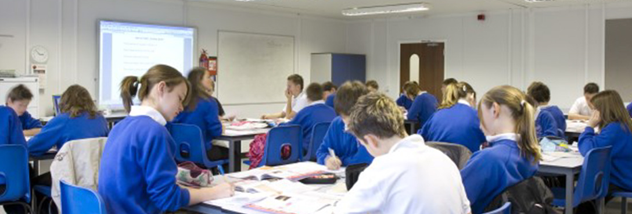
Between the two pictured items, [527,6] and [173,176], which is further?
[527,6]

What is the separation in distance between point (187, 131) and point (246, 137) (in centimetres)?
55

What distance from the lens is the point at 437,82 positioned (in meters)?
10.8

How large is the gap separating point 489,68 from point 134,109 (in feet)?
27.9

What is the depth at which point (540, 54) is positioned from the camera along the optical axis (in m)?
9.56

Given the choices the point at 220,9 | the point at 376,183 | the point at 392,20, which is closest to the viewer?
the point at 376,183

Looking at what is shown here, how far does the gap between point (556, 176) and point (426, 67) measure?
646 centimetres

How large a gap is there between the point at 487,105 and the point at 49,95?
6.28 meters

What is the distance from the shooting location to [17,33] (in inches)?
278

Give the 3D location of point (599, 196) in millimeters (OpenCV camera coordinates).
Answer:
(1841, 578, 3881)

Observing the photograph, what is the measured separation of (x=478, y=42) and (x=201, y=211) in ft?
27.8

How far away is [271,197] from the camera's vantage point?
2514 mm

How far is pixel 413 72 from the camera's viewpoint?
11.1 meters

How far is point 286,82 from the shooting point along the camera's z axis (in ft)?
34.2

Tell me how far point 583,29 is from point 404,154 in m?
8.39

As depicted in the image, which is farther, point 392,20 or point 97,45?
point 392,20

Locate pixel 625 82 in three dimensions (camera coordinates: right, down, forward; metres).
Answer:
(4.53, -0.36, 8.78)

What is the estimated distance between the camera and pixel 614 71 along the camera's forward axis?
885cm

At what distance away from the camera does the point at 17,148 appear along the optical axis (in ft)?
11.5

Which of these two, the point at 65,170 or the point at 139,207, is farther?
the point at 65,170

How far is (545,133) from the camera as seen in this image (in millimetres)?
5202

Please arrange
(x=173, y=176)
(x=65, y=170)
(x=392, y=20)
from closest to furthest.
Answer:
(x=173, y=176), (x=65, y=170), (x=392, y=20)

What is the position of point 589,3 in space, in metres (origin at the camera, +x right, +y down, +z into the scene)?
(4.09, -1.55, 8.97)
